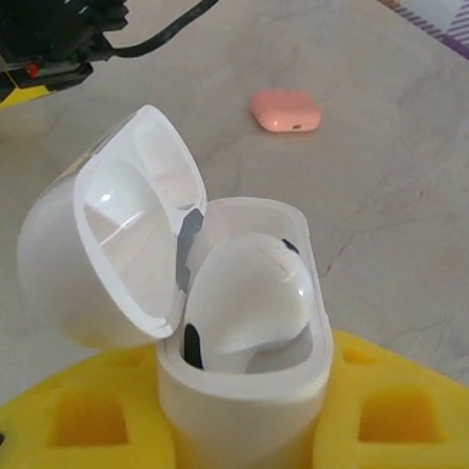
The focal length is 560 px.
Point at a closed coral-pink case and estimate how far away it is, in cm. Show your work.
Position in the image: (283, 110)
Endpoints: (250, 111), (321, 111)
Span in the image = 321 - 250 = 71 px
Physical span: about 6.2 cm
Distance = focal length * physical span / span in the image = 560 * 6.2 / 71 = 48.9 cm
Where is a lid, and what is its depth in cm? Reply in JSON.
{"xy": [119, 228], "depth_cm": 6.8}
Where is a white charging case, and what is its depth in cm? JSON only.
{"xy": [245, 383], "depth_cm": 5.8}
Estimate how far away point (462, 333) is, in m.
0.366
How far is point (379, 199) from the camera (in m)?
0.450
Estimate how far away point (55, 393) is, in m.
0.065
